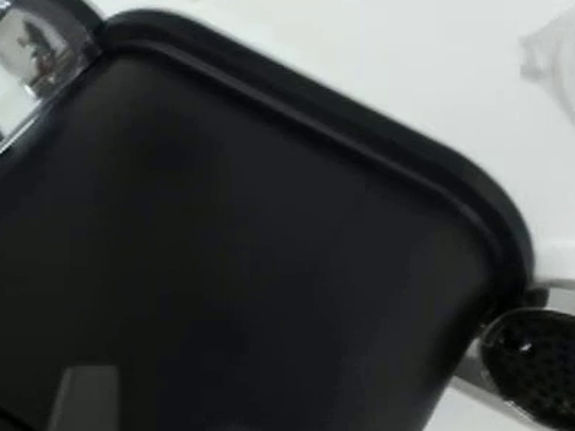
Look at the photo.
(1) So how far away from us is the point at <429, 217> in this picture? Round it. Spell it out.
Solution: Fifty-three centimetres.
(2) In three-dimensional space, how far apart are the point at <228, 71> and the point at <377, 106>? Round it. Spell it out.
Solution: Eight centimetres.
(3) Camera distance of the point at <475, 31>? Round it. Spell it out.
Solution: Forty-nine centimetres.
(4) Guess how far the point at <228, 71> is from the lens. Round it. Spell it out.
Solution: Fifty-six centimetres.
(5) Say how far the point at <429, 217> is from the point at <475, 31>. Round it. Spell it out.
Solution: Ten centimetres.
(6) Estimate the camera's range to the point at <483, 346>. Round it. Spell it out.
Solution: Fifty-six centimetres.
